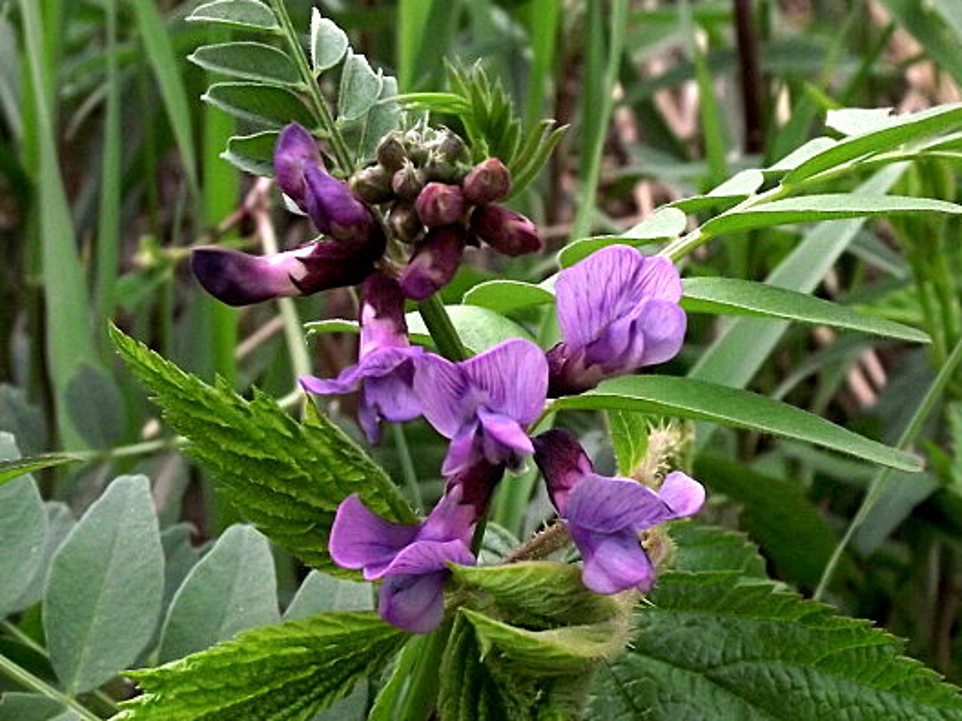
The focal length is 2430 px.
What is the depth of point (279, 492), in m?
0.169
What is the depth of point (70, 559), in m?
0.203
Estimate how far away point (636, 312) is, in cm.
16.2
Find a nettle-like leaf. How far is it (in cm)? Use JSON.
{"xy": [270, 456], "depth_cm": 16.7}
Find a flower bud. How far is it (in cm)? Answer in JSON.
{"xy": [434, 263], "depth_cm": 16.3}
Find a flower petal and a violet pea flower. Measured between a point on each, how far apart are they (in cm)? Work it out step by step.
Flower petal: pixel (614, 505), depth ≈ 15.6 cm
Violet pea flower: pixel (281, 270), depth ≈ 16.6 cm
Offset in the image plane ≈ 2.7 cm
Depth offset = 16.6 − 15.6 = 1.0 cm
Total distance = √(offset in the image plane² + depth offset²) = √(2.7² + 1.0²) = 2.9 cm
